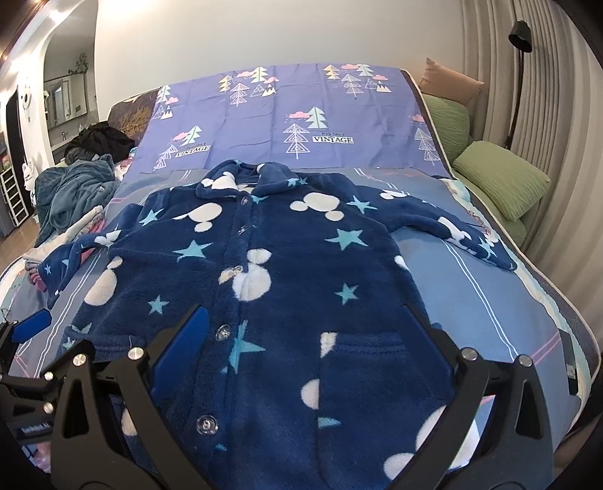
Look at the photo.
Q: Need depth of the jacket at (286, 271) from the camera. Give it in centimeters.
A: 25.4
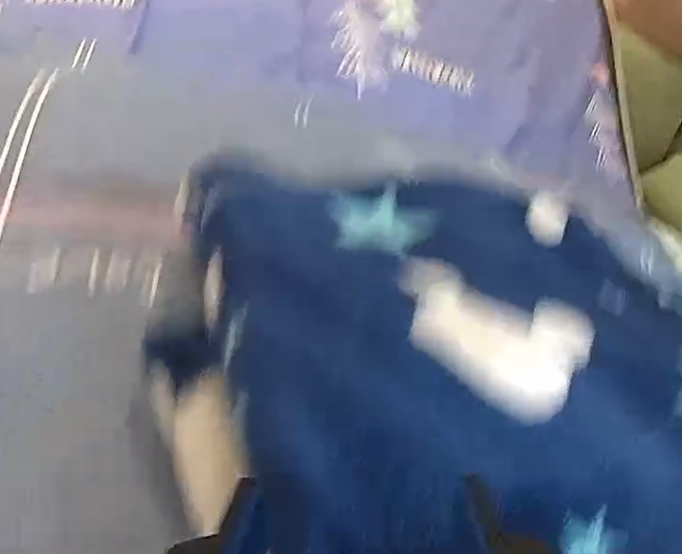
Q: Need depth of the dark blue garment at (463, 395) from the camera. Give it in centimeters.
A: 18.1
